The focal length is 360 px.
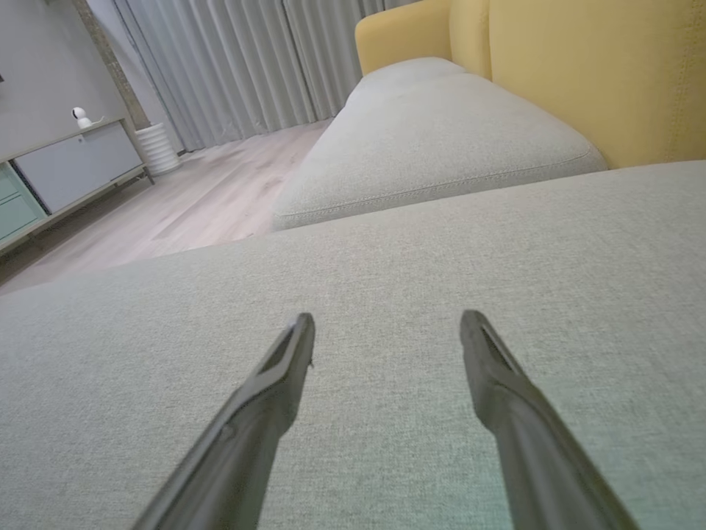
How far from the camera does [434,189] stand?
551mm

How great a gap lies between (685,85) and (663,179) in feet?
0.649

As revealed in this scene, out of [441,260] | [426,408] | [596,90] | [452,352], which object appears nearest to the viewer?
[426,408]

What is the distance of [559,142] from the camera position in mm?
544

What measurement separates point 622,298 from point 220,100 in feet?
13.290

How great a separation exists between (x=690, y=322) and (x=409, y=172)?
0.450m

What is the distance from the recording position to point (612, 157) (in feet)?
1.747

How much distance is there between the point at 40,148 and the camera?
2.096m

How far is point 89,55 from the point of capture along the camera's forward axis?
2938mm

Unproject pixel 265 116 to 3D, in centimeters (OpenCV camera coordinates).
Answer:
(-83.4, -141.7, 366.9)

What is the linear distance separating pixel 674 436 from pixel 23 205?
2.623 metres

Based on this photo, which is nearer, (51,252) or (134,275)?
(134,275)

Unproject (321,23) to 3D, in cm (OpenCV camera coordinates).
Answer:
(-25.7, -204.5, 323.4)

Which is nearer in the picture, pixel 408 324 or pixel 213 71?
pixel 408 324

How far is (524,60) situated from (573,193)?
0.793 meters

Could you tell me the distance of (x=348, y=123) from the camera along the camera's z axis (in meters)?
0.975

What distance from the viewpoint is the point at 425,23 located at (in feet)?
7.758

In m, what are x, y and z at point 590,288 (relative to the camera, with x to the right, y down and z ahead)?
(0.142, 0.014, 0.205)

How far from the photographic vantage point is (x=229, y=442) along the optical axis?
0.220ft

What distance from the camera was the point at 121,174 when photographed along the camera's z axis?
104.13 inches

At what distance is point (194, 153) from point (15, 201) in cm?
200.2

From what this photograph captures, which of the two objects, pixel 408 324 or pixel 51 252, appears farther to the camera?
pixel 51 252

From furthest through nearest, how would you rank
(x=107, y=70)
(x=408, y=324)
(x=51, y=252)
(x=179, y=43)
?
(x=179, y=43), (x=107, y=70), (x=51, y=252), (x=408, y=324)
